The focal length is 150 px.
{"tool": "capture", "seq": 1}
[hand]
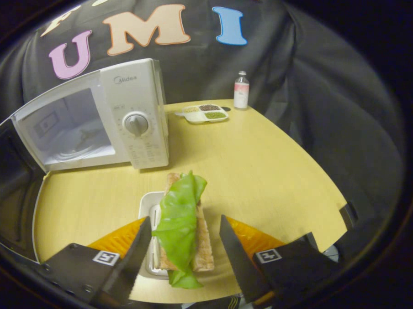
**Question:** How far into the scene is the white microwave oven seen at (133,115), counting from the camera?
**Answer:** 21 cm

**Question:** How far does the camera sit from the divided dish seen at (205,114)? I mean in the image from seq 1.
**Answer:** 50 cm

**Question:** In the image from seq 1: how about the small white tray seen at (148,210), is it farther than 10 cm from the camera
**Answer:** Yes

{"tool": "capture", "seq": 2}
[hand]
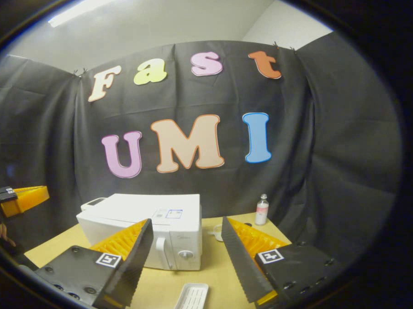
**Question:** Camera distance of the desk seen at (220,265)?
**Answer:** 39 cm

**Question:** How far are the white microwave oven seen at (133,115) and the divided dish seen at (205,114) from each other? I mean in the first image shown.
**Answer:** 33 cm

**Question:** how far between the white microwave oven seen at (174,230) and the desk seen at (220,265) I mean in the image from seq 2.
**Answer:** 28 cm

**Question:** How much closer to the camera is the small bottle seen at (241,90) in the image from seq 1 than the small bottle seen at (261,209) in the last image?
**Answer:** 12 cm

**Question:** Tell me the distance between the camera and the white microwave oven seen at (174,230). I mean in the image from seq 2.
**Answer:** 32 cm

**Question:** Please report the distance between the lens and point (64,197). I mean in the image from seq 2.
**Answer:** 64 cm

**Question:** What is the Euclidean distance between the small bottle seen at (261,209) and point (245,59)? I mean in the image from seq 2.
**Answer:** 101 cm

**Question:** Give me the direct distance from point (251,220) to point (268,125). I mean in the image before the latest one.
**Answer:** 39 cm

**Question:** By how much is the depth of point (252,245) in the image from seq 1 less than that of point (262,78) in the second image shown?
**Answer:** 68 cm

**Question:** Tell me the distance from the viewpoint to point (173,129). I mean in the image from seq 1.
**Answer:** 45 cm

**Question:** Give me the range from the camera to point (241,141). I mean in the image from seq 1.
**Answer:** 41 cm

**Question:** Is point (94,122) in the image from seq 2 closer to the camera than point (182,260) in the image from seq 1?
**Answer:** No

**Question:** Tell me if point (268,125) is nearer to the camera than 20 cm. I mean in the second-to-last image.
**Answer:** No

